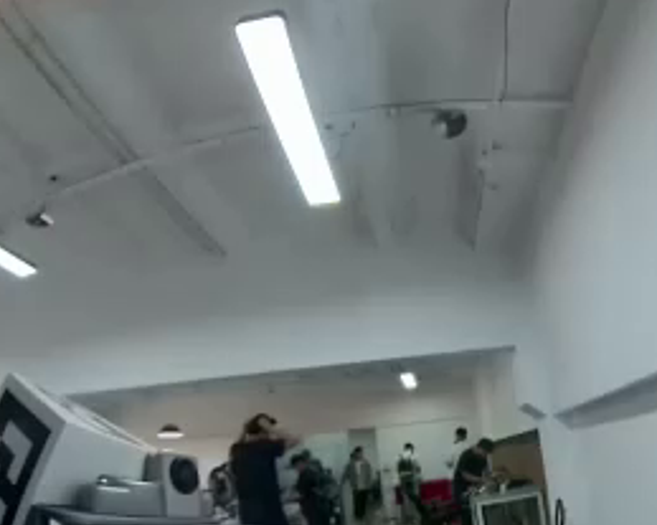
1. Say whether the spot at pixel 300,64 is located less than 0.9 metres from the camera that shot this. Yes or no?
No
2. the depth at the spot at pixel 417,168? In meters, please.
Approximately 2.38 metres
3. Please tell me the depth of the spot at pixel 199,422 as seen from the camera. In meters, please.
Approximately 4.40 metres
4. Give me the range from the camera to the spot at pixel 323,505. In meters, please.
Approximately 3.58 metres
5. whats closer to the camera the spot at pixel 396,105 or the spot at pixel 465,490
The spot at pixel 396,105
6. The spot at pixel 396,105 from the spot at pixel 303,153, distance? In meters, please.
Approximately 0.50 metres
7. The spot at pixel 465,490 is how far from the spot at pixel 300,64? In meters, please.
Approximately 3.84 metres
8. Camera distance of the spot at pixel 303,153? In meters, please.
Approximately 1.88 metres
